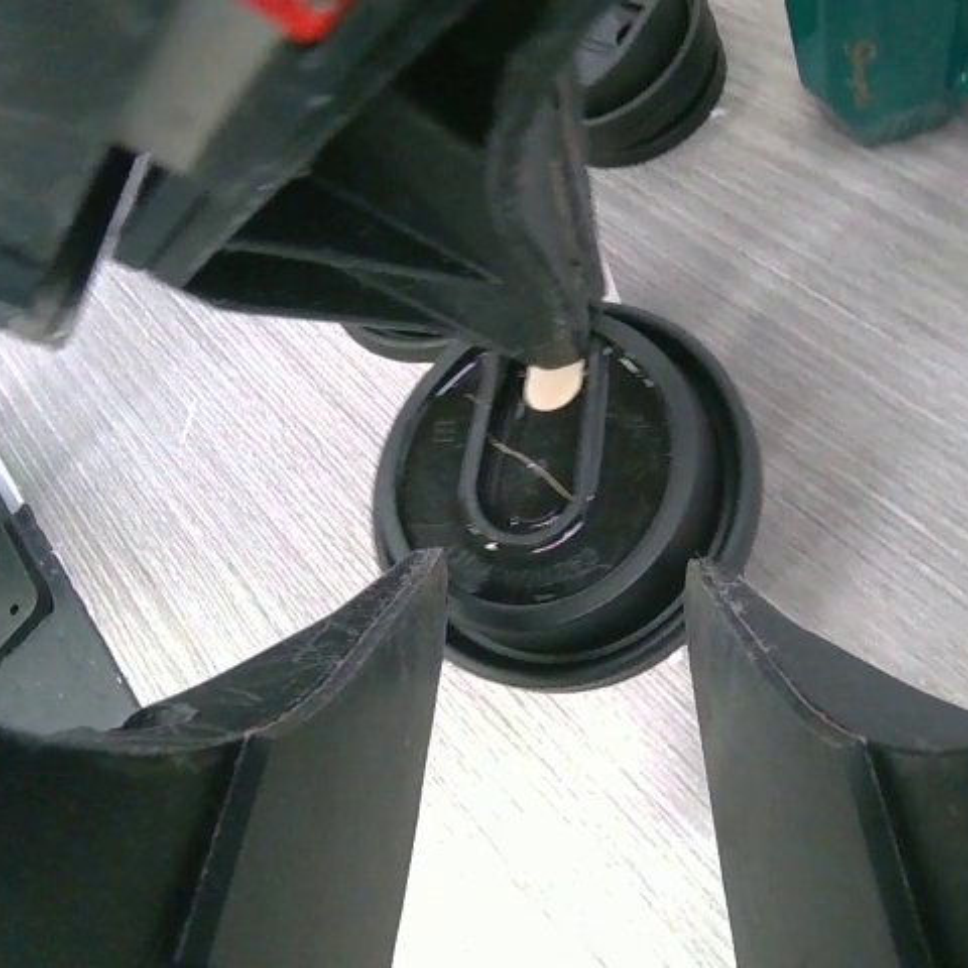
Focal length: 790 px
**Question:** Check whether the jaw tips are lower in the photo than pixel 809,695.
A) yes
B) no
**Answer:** B

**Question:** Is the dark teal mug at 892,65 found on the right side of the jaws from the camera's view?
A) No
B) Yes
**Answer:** B

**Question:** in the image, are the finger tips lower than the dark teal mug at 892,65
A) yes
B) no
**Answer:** A

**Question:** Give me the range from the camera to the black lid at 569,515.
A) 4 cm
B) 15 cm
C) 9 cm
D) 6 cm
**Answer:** B

